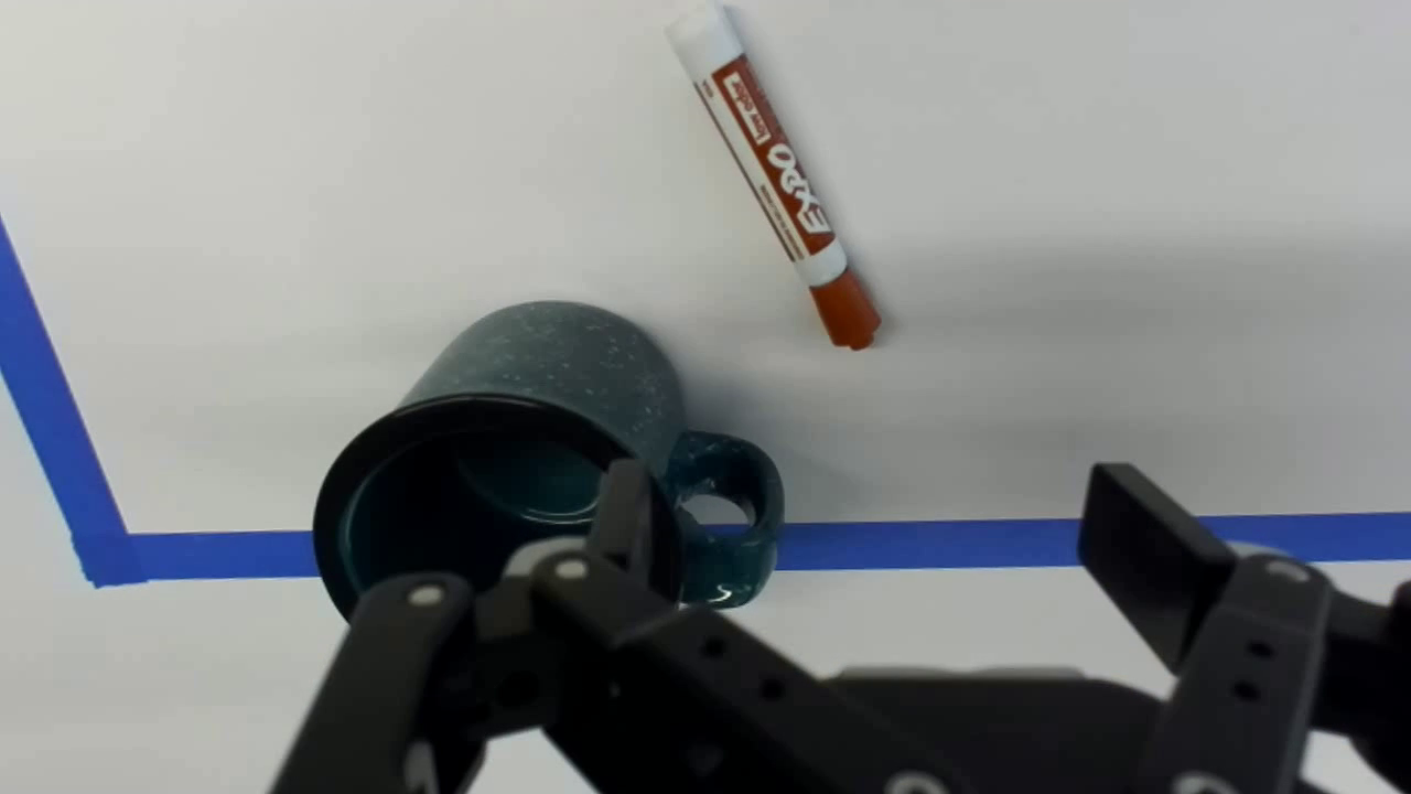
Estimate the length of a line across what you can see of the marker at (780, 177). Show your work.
Physical size ~ 1.7 cm
Endpoints: (753, 191), (803, 167)
Size in pixels = sqrt((803 - 753)**2 + (191 - 167)**2) = 55 px
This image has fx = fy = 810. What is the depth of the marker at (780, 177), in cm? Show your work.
Depth = focal length * physical size / size in pixels = 810 * 1.7 / 55 = 25.0 cm
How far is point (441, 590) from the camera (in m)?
0.109
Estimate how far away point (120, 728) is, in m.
0.386
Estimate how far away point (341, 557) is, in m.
0.205
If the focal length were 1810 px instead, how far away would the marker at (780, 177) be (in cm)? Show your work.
Depth = focal length * physical size / size in pixels = 1810 * 1.7 / 55 = 55.9 cm
